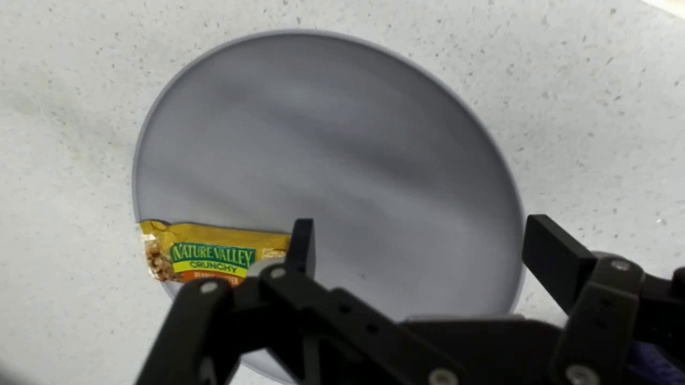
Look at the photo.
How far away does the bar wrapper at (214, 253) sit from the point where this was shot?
26.1 centimetres.
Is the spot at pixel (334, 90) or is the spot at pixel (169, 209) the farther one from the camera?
The spot at pixel (169, 209).
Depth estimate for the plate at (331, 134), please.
23.8 centimetres.
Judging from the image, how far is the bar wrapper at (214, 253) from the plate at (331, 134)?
11.2 centimetres.
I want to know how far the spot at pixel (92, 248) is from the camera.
33.4 centimetres.
